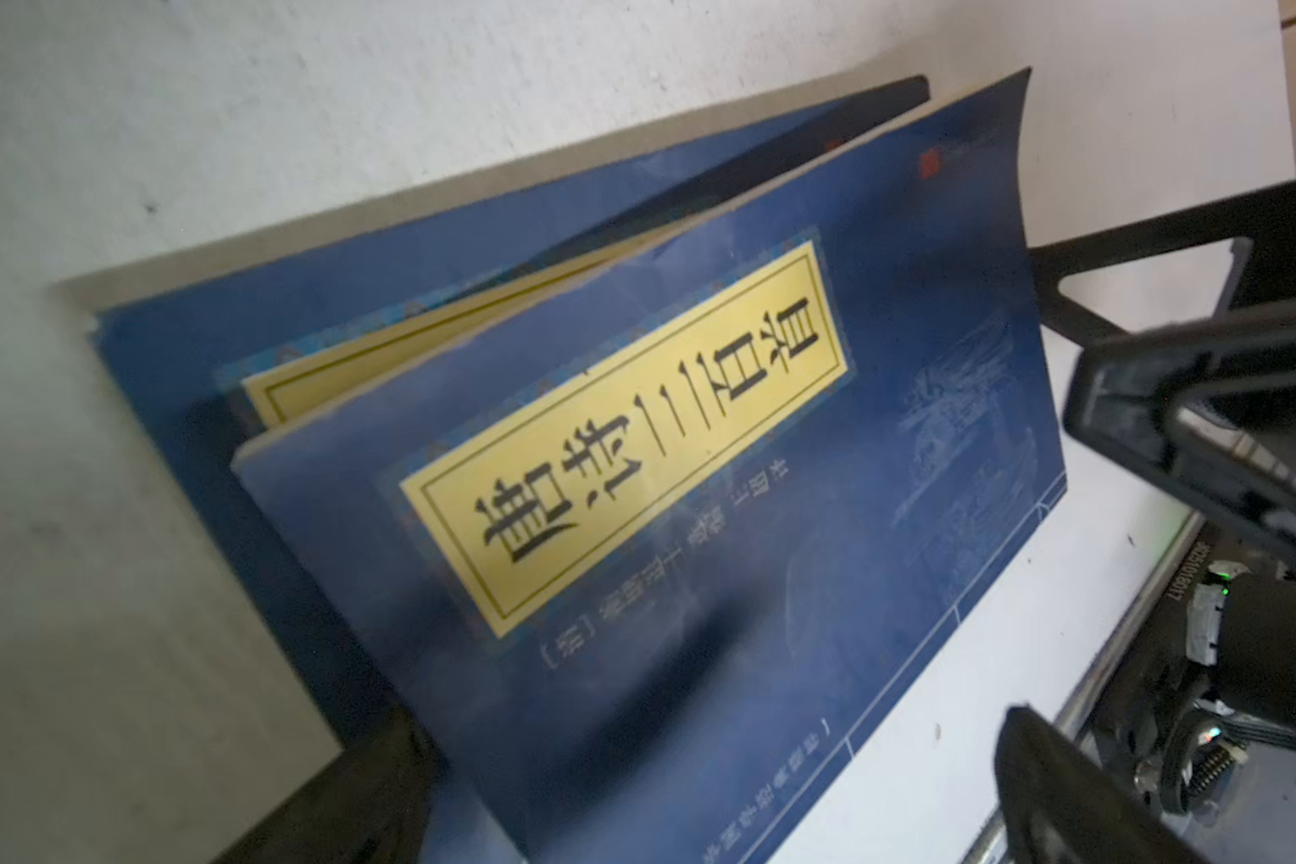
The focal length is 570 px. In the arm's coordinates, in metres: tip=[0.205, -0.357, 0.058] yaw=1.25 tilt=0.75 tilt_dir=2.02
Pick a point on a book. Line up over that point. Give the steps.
Book: at (659, 521)
Going straight down, the gripper lands at: (670, 700)
Error right in the picture ≈ -0.004 m
Error up in the picture ≈ 0.032 m
Picture right, in the arm's axes = (cos(yaw), sin(yaw)) = (cos(1.25), sin(1.25)) = (0.315, 0.949)
Picture up, in the arm's axes = (-sin(yaw), cos(yaw)) = (-0.949, 0.315)
Move = error right × picture right + error up × picture up = -0.004 × (0.315, 0.949) + 0.032 × (-0.949, 0.315) = (-0.032, 0.006) m
Goal = tip + move = (0.205, -0.357) + (-0.032, 0.006) = (0.173, -0.351) m
Length of the move = √((-0.032)² + 0.006²) = 0.033 m
Lined up to begin with (within 0.02 m)? 0.033 ≥ 0.02, so no
